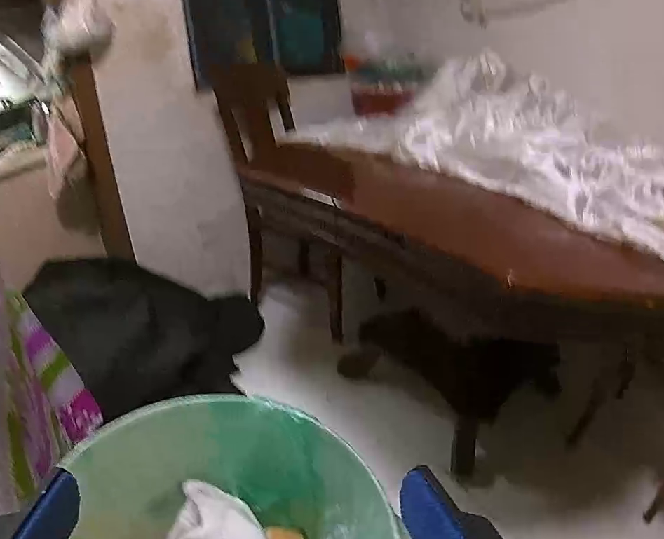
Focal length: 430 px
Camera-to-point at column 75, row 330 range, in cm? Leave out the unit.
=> 119.5
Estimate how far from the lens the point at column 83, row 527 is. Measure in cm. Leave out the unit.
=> 23.2
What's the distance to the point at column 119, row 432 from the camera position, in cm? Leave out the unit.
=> 26.9
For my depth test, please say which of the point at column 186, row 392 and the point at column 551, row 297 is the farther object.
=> point at column 186, row 392
